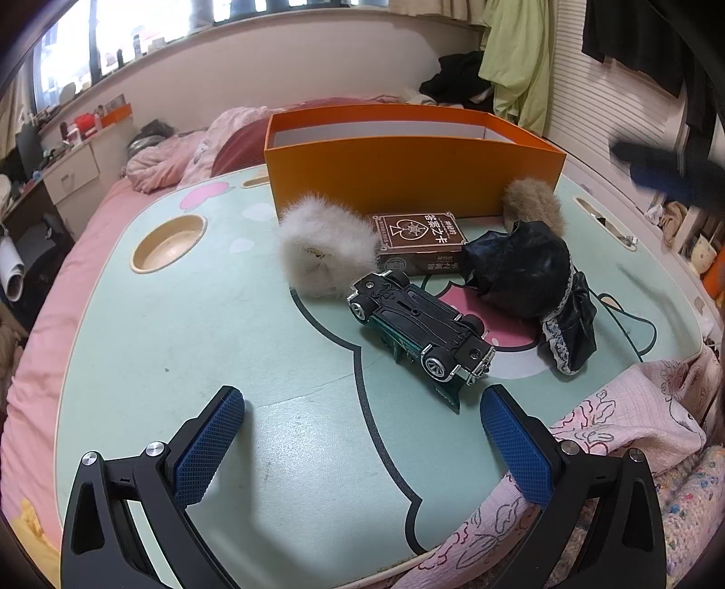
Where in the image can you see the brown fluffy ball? (x=535, y=202)
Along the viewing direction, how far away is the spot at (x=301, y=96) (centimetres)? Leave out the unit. 105.6
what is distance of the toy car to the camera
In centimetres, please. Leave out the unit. 11.0
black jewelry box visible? no
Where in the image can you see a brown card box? (x=419, y=245)
